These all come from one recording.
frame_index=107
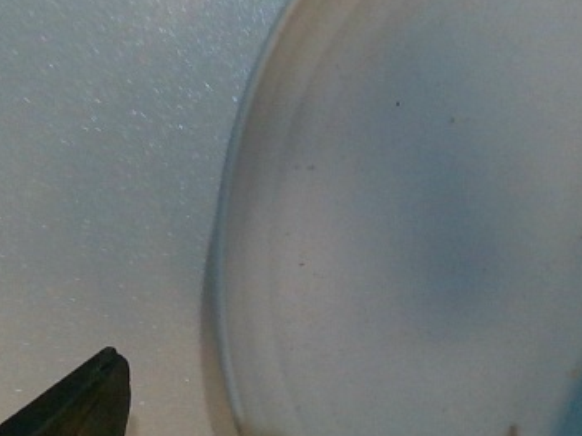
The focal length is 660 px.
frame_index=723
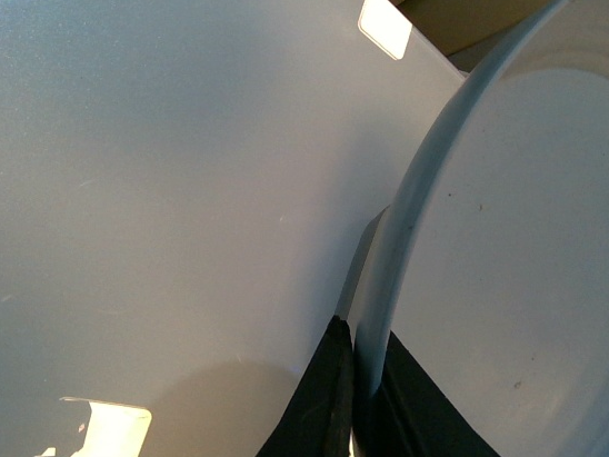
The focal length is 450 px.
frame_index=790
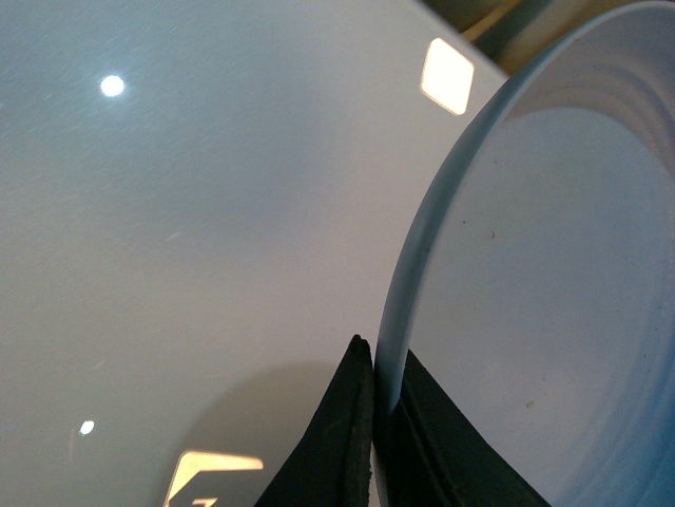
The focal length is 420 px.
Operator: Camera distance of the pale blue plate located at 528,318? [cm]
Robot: approx. 14.0 centimeters
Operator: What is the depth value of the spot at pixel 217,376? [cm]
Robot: approx. 29.7 centimeters
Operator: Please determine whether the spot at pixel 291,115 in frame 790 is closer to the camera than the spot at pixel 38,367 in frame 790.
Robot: no
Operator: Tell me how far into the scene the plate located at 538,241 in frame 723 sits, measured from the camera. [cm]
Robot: approx. 14.1 centimeters
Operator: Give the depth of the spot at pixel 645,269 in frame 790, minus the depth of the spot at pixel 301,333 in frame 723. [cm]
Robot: -25.9 centimeters
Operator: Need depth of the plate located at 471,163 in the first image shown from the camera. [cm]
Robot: approx. 14.2 centimeters
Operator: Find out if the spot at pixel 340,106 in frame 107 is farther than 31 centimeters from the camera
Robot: no
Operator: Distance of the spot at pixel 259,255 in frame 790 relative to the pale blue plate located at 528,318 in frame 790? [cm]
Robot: approx. 22.5 centimeters
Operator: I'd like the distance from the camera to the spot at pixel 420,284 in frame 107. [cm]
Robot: approx. 14.1 centimeters
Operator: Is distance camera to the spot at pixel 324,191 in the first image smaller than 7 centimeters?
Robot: no
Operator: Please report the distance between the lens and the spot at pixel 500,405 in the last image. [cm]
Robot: approx. 14.0 centimeters
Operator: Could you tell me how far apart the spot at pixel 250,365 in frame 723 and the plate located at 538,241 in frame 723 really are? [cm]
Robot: approx. 31.2 centimeters
